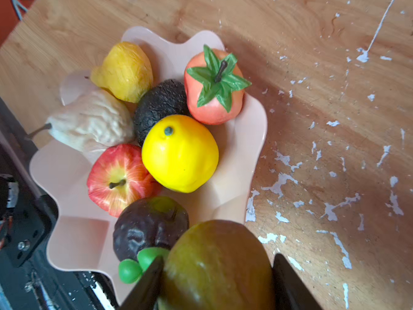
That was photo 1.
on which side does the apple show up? left
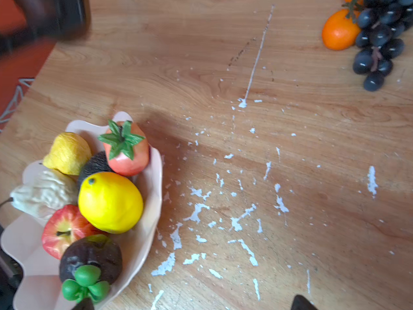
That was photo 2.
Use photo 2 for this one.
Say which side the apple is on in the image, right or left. left
